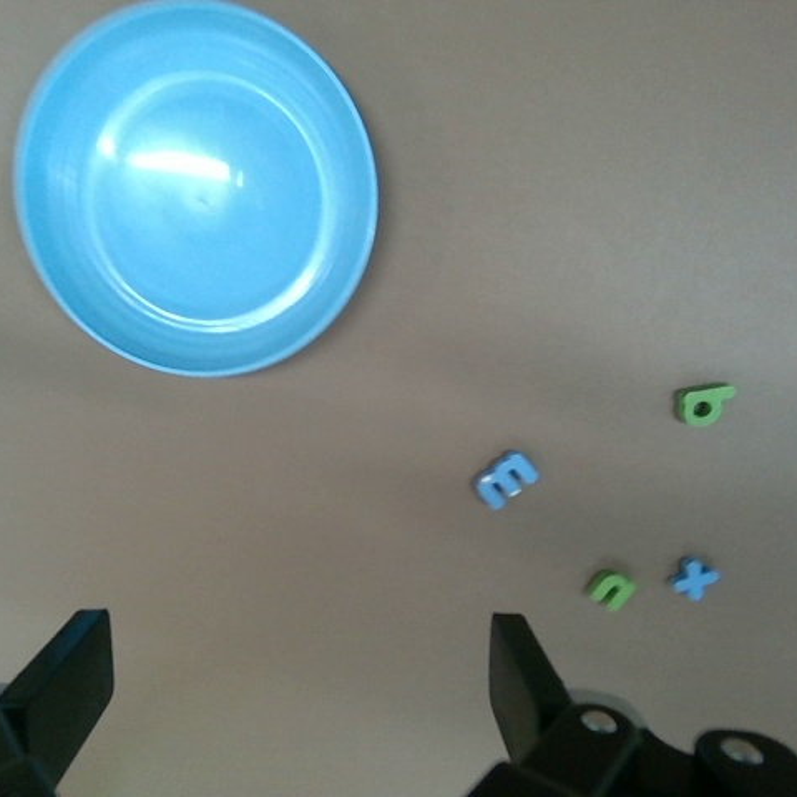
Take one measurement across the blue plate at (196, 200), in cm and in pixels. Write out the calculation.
True span ≈ 19.8 cm
Opposite edges: (15, 189), (376, 189)
Span in pixels = 376 - 15 = 361 px
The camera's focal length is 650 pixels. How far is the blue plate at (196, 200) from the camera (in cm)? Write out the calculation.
Depth = focal length · true span / span in pixels = 650 · 19.8 / 361 = 35.7 cm
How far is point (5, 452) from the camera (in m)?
0.418
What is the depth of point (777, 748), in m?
0.096
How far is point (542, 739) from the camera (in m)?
0.102
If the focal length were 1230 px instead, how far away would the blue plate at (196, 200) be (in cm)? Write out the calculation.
Depth = focal length · true span / span in pixels = 1230 · 19.8 / 361 = 67.5 cm
